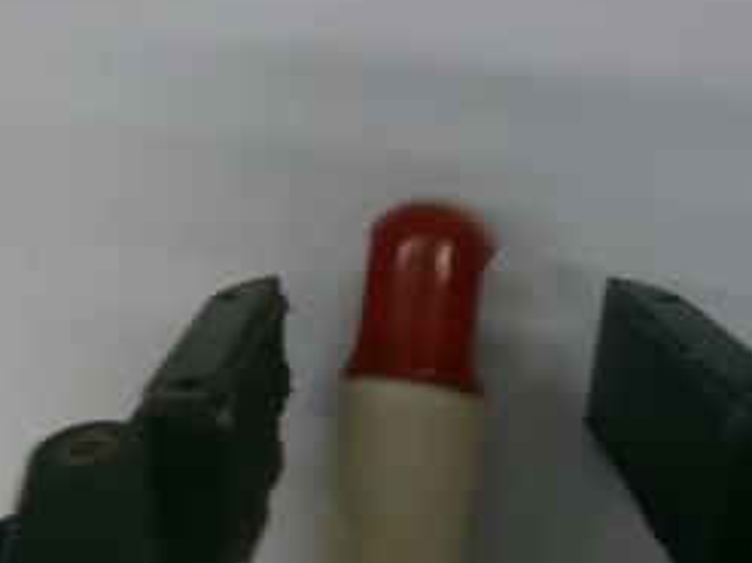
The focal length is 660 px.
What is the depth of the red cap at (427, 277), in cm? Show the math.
Physical span ≈ 2.7 cm
Edge pixels: (414, 379), (438, 204)
Apparent span = sqrt((438 - 414)^2 + (379 - 204)^2) = 177 px
Distance from the camera = focal length * physical span / apparent span = 660 * 2.7 / 177 = 10.1 cm
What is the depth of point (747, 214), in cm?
11.8
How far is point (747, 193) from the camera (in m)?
0.12
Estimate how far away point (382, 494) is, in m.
0.10
